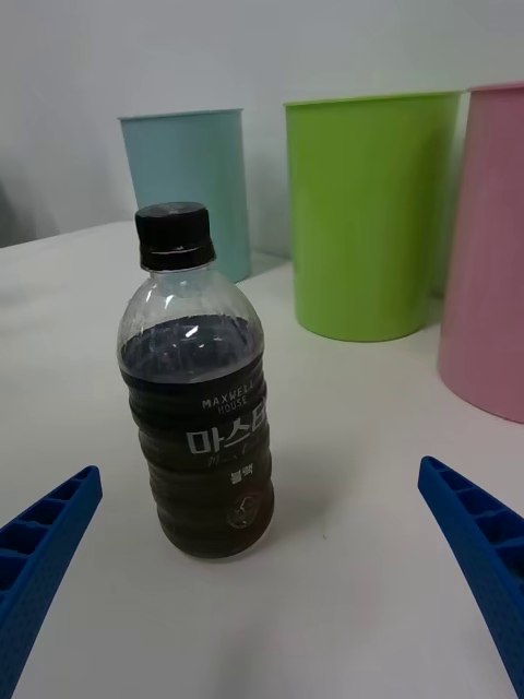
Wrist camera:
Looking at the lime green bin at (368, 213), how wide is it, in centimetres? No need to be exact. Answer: About 15 cm across.
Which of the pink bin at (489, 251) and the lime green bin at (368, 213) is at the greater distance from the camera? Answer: The lime green bin is further away.
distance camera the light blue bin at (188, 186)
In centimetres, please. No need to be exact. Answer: 53 cm or so.
